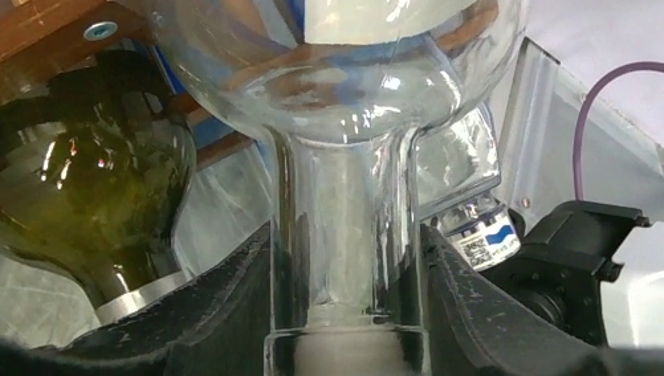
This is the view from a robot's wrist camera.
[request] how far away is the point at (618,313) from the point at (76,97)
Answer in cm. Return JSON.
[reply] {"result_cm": 26.5}
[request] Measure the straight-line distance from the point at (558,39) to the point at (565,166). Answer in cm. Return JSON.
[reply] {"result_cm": 12.8}
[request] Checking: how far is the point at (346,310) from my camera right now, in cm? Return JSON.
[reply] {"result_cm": 11.6}
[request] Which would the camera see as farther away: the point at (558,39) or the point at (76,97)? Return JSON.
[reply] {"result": "point at (558,39)"}
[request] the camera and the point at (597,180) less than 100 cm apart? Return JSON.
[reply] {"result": true}
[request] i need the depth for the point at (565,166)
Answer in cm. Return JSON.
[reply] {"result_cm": 53.7}
